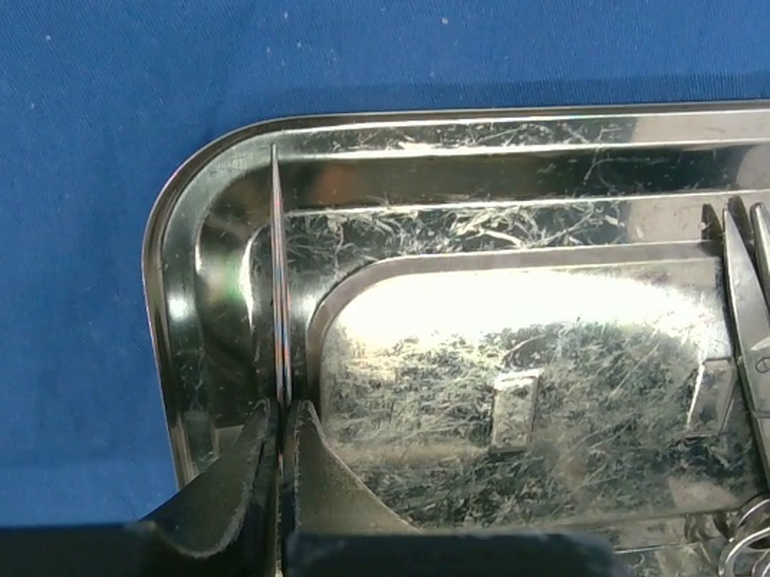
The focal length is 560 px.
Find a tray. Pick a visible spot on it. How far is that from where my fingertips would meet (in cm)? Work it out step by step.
Where the fingertips would meet: at (288, 407), depth ≈ 14.8 cm
Tray: at (513, 359), depth ≈ 14.8 cm
Forward = object depth - fingertip depth = 14.8 - 14.8 = 0.0 cm
Right of the fingertips ≈ 6.0 cm
Down from the fingertips ≈ -1.2 cm
Total distance = √(forward² + right² + down²) = √(0.0² + 6.0² + (-1.2)²) = 6.1 cm
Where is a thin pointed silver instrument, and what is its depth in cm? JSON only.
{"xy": [279, 253], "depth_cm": 13.0}
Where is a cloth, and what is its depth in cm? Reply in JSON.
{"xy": [30, 101], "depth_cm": 11.5}
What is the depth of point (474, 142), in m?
0.123
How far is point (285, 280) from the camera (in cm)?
13.4
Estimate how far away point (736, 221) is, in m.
0.139
